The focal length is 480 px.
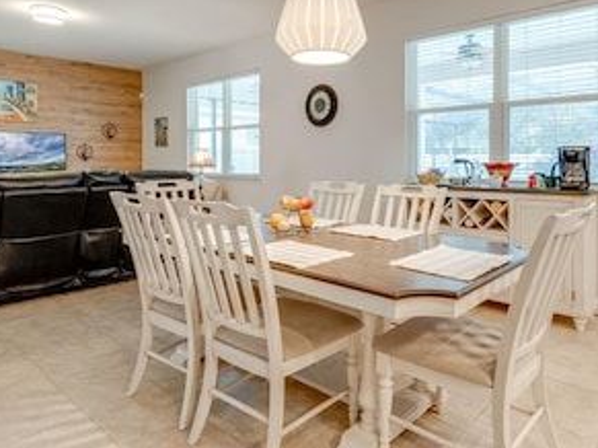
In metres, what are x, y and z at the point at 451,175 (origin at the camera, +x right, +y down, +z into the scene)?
(1.30, -0.44, 3.99)

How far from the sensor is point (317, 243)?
2220 mm

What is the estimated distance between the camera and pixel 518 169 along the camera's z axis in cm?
366

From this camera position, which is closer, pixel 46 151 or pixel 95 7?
pixel 95 7

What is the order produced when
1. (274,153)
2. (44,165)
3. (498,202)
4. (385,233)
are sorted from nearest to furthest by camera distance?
(385,233) < (498,202) < (274,153) < (44,165)

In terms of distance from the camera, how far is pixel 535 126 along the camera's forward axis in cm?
356

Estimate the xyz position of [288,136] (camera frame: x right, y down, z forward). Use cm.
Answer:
(-10, -104, 537)

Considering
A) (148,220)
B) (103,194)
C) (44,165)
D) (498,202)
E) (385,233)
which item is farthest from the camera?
(44,165)

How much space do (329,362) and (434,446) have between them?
0.83 m

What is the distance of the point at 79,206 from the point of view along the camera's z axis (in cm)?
391

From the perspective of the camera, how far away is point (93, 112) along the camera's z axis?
7383 mm

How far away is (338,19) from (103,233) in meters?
2.90

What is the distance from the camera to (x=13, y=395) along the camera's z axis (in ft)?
8.01

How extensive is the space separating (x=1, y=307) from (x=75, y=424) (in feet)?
6.48

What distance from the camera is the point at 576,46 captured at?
326 cm

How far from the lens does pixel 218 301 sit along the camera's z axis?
1.89 metres

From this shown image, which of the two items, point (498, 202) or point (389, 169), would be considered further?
point (389, 169)

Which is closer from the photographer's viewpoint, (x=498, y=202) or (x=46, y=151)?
(x=498, y=202)

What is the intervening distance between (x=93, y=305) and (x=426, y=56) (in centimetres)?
341

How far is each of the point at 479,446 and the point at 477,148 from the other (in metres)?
2.57

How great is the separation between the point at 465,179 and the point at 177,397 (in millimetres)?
2573

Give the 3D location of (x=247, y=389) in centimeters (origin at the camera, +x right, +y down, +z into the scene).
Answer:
(-24, 76, 242)

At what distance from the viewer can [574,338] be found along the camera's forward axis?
2.99 metres
